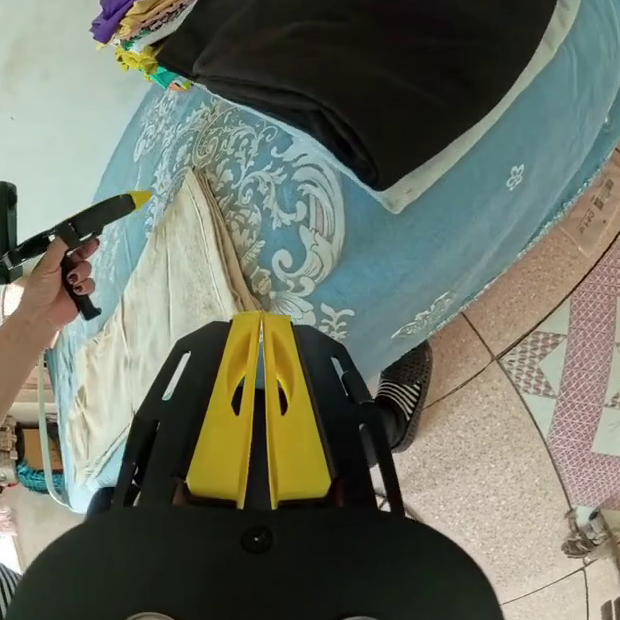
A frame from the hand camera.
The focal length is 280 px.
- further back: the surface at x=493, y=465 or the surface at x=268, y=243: the surface at x=493, y=465
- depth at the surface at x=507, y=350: 67.9 centimetres
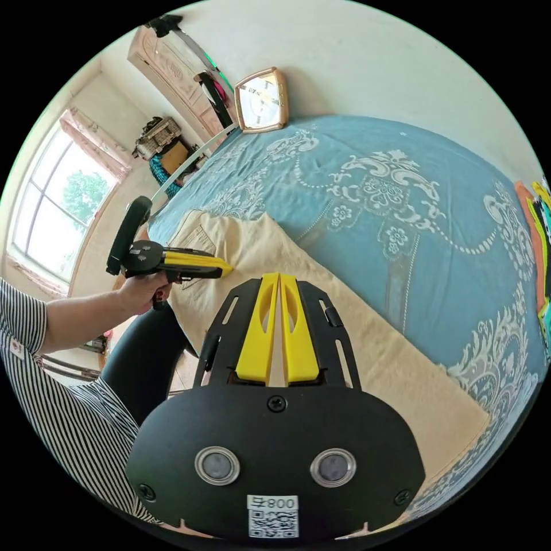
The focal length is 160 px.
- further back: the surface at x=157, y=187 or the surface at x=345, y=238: the surface at x=157, y=187
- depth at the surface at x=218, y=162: 80.1 centimetres
